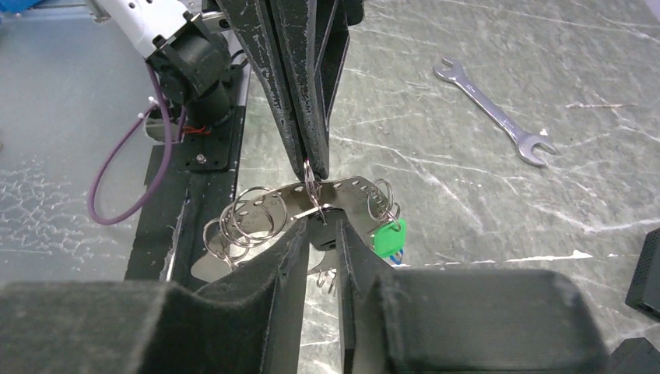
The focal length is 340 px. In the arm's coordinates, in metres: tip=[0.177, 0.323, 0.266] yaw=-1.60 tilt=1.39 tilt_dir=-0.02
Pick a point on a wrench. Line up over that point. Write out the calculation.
Wrench: at (525, 140)
Going straight down, the gripper lands at: (323, 227)
Offset right in the image ≈ 0.257 m
Offset up in the image ≈ 0.228 m
Image right, in the arm's axes = (cos(yaw), sin(yaw)) = (cos(-1.60), sin(-1.60)) = (-0.029, -1.000)
Image up, in the arm's axes = (-sin(yaw), cos(yaw)) = (1.000, -0.029)
Move = offset right · image right + offset up · image up = 0.257 · (-0.029, -1.000) + 0.228 · (1.000, -0.029) = (0.221, -0.264) m
Goal = tip + move = (0.177, 0.323) + (0.221, -0.264) = (0.398, 0.059) m
Length of the move = √(0.221² + (-0.264)²) = 0.344 m
Lined up to begin with (within 0.02 m)? 0.344 ≥ 0.02, so no
